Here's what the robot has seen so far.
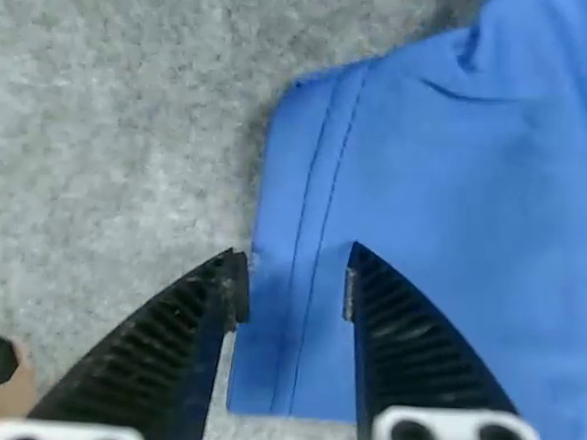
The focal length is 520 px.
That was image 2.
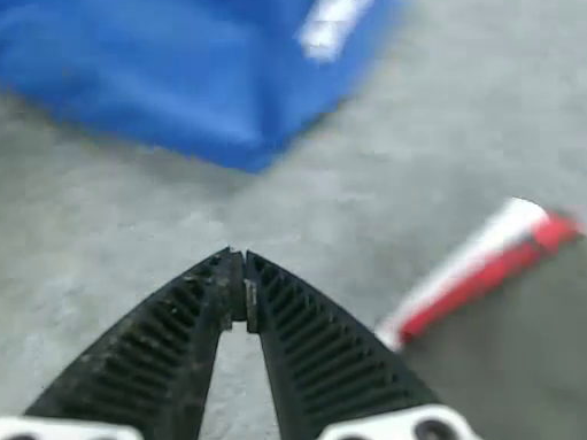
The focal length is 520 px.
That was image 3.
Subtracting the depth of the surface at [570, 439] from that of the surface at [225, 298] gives -124 millimeters.
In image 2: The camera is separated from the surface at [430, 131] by 125 millimeters.
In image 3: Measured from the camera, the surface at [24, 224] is 224 millimeters away.
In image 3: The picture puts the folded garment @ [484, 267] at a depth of 261 millimeters.
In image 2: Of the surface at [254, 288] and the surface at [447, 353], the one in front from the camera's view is the surface at [447, 353].
